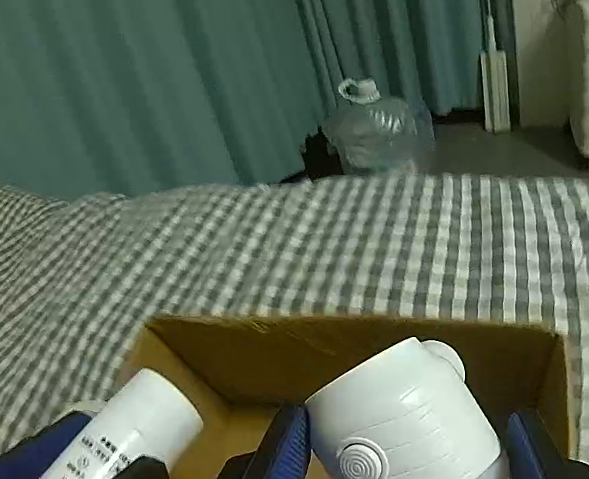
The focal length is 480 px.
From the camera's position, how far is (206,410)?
29.6 centimetres

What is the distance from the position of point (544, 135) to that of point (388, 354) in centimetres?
203.7

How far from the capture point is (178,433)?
16.6cm

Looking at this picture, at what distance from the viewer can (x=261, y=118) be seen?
5.922 feet

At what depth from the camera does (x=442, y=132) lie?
2.076 metres

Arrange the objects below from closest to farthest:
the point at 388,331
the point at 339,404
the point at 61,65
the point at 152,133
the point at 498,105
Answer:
the point at 339,404 < the point at 388,331 < the point at 61,65 < the point at 152,133 < the point at 498,105

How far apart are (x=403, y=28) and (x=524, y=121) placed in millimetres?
680

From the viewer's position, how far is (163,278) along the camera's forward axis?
0.454 m

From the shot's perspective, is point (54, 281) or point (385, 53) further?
point (385, 53)

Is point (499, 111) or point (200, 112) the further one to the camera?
point (499, 111)

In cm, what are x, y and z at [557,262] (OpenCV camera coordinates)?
(19.1, 1.4, 31.0)

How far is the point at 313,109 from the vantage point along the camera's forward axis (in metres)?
2.157

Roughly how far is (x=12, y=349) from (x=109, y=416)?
0.374 meters

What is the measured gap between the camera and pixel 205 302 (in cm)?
41.2

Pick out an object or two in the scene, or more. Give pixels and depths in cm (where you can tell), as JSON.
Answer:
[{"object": "box", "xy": [334, 338], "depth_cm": 22.4}, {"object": "water jug", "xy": [376, 126]}, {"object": "round button", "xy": [360, 464], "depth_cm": 9.9}]

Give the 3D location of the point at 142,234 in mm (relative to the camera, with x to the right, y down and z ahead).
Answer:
(-177, -8, 532)

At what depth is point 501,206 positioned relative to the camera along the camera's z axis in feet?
1.221

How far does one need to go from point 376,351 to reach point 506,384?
6.9 centimetres
